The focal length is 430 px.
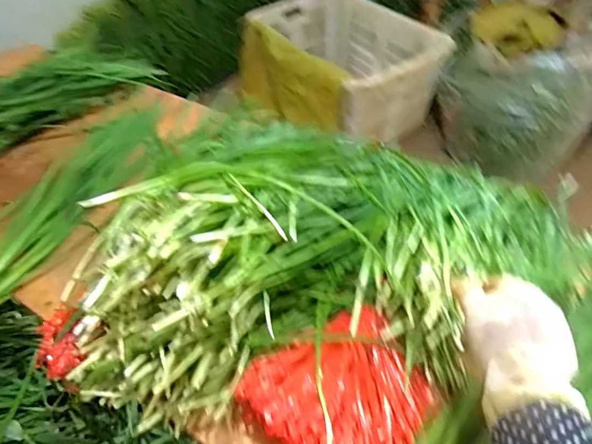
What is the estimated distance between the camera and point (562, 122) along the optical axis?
55.63 inches

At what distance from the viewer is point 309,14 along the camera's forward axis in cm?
184.0

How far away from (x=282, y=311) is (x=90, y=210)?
33.9cm

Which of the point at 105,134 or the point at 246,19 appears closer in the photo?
the point at 105,134

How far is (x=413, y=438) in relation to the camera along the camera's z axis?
0.402m

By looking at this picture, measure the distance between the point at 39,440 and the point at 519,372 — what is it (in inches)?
26.18

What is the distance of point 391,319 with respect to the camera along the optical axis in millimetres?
469

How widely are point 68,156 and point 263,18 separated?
4.201 ft

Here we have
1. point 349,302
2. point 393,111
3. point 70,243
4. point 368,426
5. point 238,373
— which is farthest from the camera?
point 393,111

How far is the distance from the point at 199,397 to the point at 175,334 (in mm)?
67

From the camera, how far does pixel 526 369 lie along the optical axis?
10.98 inches

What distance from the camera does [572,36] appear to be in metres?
1.598

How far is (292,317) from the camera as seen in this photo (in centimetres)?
48.8

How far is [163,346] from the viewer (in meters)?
0.415

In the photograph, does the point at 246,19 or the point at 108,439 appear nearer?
the point at 108,439

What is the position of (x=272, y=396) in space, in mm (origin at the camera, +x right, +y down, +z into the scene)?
(-23, 165, 407)

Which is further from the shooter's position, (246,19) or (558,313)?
(246,19)

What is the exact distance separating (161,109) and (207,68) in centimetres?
113.0

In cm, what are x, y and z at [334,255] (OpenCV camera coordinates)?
(4.5, 3.9, 51.4)

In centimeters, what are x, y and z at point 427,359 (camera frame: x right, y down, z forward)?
(13.6, 14.4, 45.6)

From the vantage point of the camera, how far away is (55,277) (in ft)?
1.808

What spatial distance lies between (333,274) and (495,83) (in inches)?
50.67

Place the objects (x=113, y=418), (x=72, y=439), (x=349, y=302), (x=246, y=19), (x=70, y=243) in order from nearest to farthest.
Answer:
(x=349, y=302) → (x=70, y=243) → (x=72, y=439) → (x=113, y=418) → (x=246, y=19)
